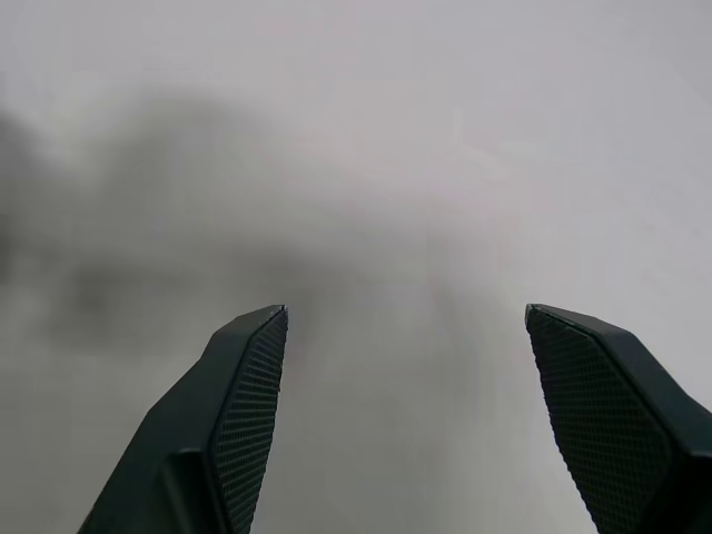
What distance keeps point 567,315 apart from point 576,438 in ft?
0.076

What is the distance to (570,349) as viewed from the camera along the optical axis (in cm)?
8.2

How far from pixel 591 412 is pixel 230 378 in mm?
60

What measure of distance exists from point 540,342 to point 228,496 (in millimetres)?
68

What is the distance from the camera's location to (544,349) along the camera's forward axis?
3.65 inches

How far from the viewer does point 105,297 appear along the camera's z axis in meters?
0.120

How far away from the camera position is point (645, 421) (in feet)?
0.202

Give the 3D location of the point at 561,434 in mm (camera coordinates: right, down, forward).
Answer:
(41, 32, 84)

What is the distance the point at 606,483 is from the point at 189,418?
6.5 cm

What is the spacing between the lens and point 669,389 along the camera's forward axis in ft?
0.209

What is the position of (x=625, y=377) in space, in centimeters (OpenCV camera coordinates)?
(4.2, 1.7, 6.7)

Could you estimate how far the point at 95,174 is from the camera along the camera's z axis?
143 mm

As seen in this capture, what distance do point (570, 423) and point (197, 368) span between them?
0.220ft

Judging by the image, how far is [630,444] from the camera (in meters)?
0.064

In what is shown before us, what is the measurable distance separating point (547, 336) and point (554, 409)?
0.015 metres

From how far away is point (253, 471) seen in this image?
7.3 cm

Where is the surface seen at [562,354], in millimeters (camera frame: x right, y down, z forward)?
(41, 17, 85)

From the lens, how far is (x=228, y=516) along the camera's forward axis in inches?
2.47
